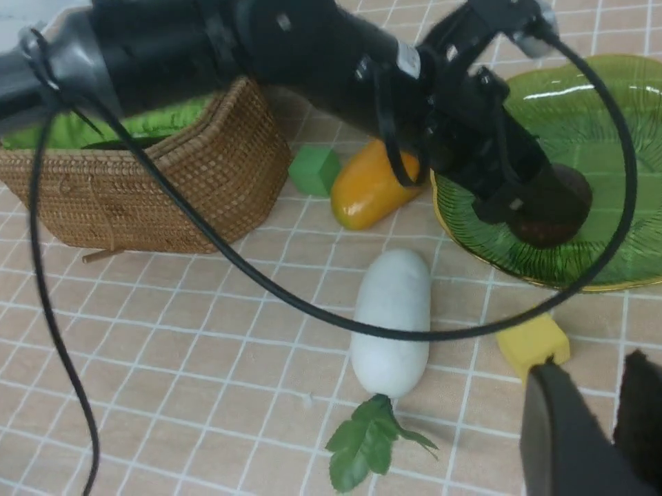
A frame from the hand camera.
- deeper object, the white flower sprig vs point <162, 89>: white flower sprig not visible
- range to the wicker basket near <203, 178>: 21.3 in
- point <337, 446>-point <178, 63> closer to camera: point <178, 63>
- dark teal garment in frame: no
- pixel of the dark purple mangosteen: <548, 233>
